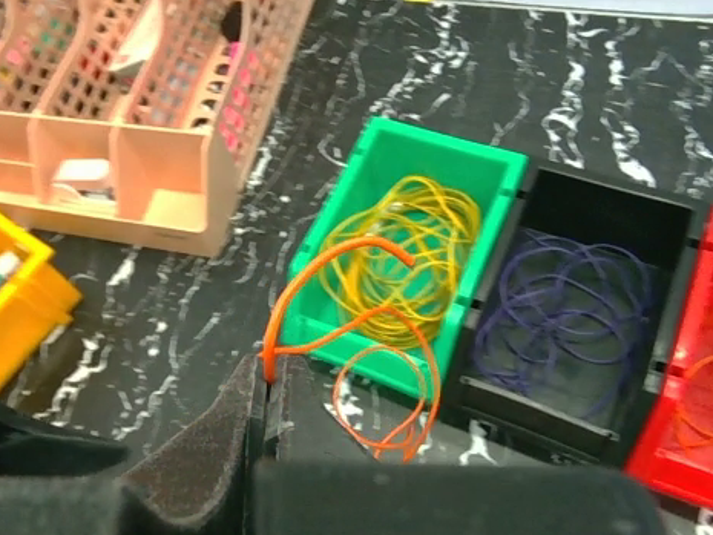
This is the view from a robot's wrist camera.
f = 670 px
Q1. Estimate the camera's range to the spot at (x=118, y=100). [inches] Just the number.
A1. 25.9

Q2. Give the depth of the spot at (x=465, y=454) relative to the camera. [inches] Just the number.
A2. 18.3

Q3. In this image, is the spot at (x=210, y=347) over 10in away from the camera? True or false?
A3. true

